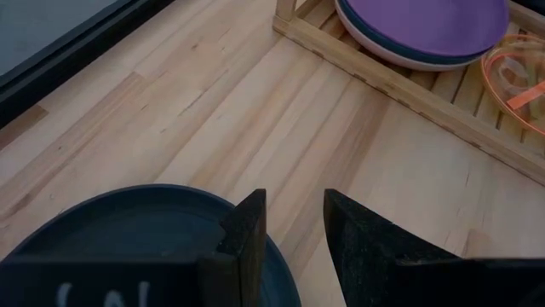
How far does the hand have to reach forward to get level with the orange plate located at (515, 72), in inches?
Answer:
10.0 in.
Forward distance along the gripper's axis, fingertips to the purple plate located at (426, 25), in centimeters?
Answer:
The purple plate located at (426, 25) is 24.7 cm ahead.
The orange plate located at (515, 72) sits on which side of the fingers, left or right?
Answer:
Right, judging by the image.
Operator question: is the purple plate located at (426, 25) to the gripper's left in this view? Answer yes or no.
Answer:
No
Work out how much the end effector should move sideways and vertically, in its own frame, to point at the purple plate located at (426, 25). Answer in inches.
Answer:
To center the purple plate located at (426, 25) on the tool axis, the gripper moves 6.4 in to the right and 3.5 in up.
